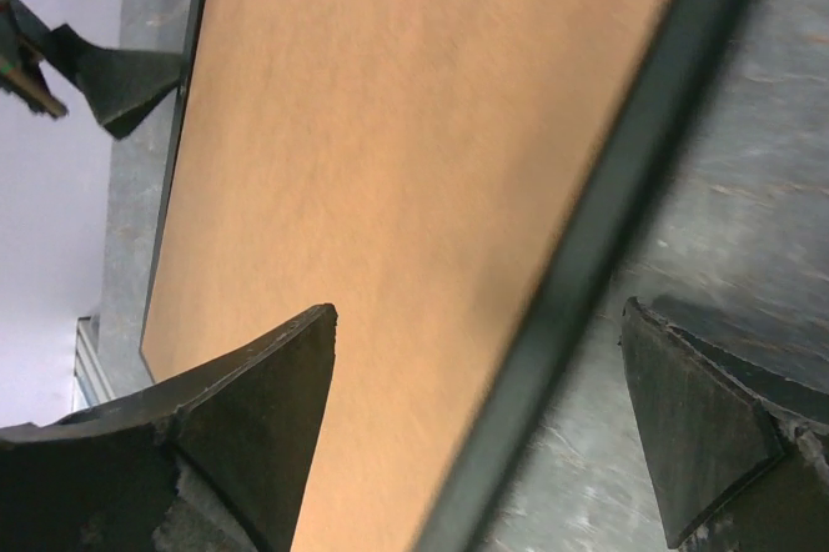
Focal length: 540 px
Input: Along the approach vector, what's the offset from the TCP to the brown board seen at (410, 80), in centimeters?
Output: 11.1
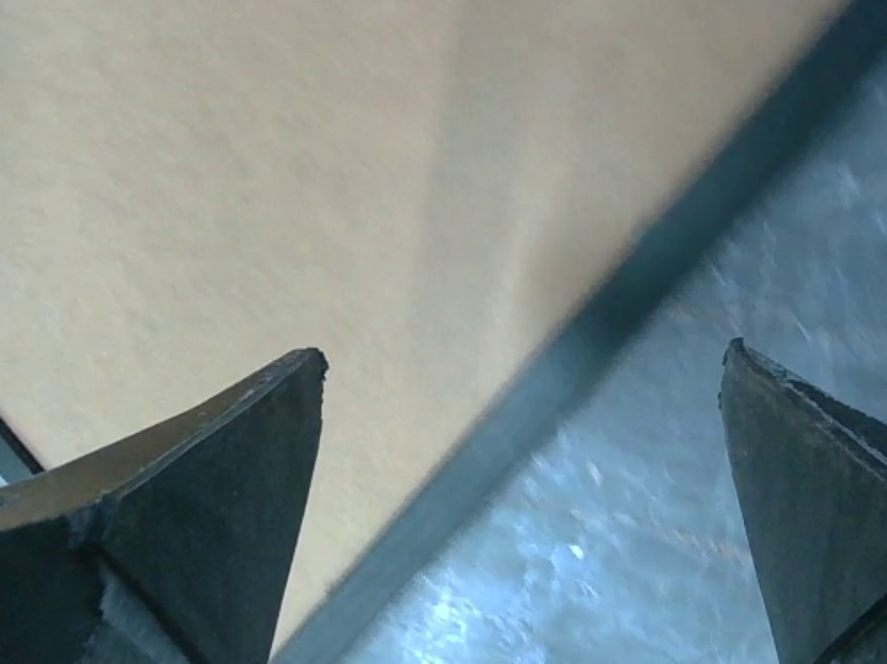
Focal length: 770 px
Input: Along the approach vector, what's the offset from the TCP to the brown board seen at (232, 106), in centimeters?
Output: 9.5
